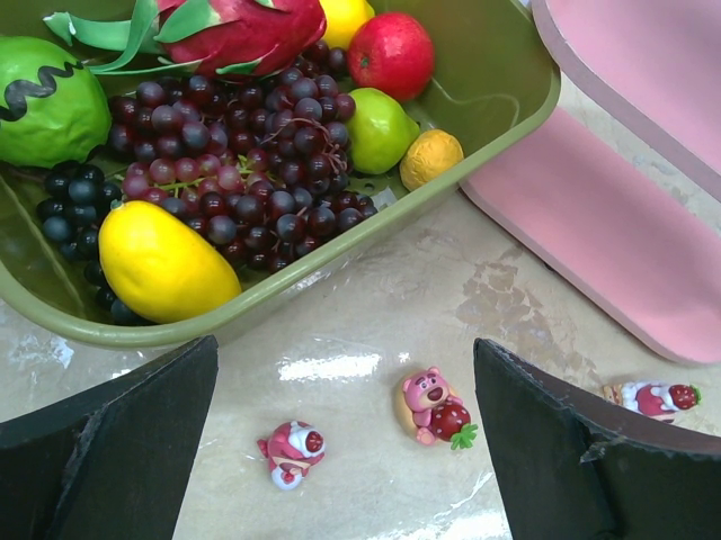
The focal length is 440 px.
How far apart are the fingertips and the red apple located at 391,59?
Roughly 12 inches

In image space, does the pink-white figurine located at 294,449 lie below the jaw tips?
Yes

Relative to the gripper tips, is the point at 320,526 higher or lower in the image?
Lower

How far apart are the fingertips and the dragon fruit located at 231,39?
Roughly 10 inches

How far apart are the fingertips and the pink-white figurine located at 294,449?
Roughly 7 inches

